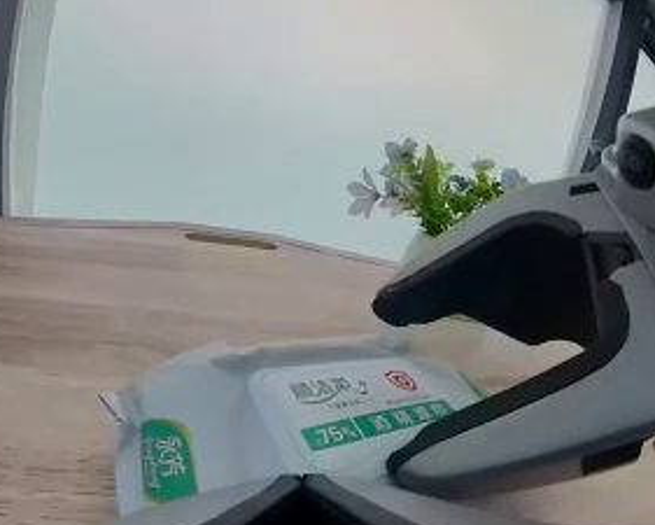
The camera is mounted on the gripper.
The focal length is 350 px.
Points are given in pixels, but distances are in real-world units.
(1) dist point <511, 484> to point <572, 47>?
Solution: About 136.2 cm
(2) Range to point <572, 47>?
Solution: About 94.5 cm
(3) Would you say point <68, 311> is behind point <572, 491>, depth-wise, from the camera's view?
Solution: Yes
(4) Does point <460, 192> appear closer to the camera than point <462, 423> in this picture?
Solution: No
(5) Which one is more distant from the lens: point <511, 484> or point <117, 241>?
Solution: Point <117, 241>
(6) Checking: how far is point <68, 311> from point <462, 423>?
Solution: About 25.2 cm
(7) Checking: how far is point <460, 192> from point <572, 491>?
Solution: About 29.8 cm
